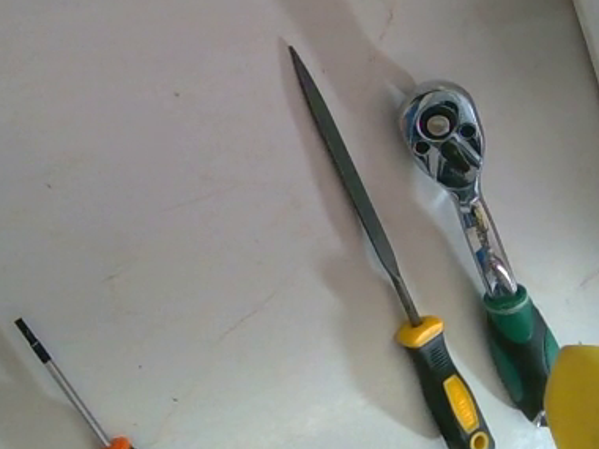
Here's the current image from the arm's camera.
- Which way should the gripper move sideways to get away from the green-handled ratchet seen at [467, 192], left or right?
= left
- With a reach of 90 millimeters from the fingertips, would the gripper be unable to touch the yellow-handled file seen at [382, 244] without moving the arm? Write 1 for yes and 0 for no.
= 1
